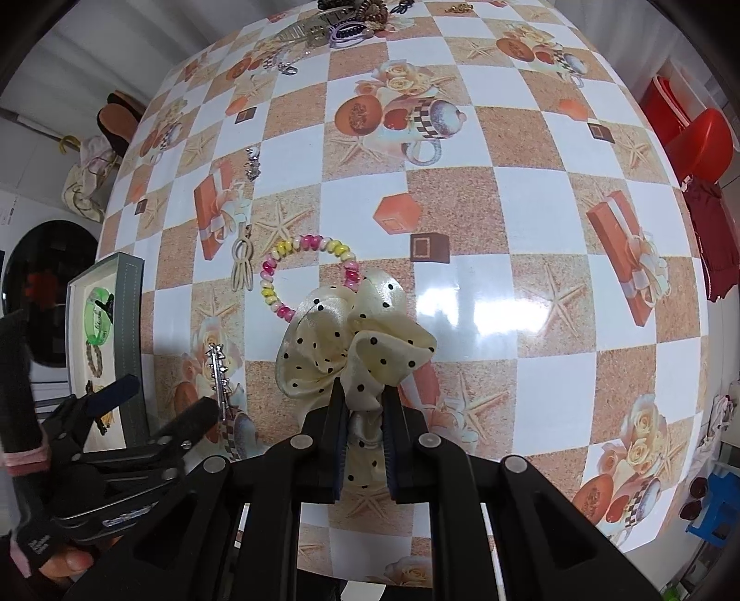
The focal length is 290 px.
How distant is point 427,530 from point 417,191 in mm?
241

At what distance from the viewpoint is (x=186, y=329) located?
221 millimetres

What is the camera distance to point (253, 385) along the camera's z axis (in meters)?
0.20

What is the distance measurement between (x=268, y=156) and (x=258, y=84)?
138mm

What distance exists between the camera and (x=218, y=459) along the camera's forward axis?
0.07 metres

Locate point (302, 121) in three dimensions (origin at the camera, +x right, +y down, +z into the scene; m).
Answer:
(-0.055, -0.176, 0.211)

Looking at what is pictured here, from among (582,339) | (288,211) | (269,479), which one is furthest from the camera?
(288,211)

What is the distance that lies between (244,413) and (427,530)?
16.4 centimetres

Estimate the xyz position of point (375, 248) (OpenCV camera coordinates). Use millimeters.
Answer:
(8, -44, 184)

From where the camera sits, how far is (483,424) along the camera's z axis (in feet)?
0.52

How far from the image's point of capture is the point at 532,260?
0.16 meters

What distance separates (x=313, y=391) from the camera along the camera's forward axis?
123 mm

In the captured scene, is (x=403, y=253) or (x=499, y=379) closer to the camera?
(x=499, y=379)

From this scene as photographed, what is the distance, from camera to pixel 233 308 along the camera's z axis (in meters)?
0.21

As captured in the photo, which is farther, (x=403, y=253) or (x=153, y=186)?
(x=153, y=186)

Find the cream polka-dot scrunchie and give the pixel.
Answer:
(352, 342)

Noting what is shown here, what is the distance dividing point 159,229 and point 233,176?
113 millimetres

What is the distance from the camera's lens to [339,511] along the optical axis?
0.17 metres
